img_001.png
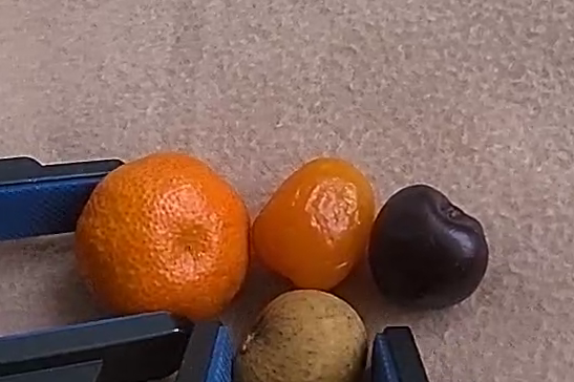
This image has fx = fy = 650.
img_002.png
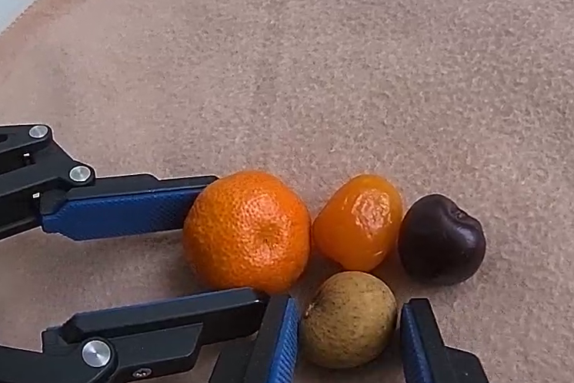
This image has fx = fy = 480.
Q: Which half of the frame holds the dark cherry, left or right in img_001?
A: right
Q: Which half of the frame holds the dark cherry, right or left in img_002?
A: right
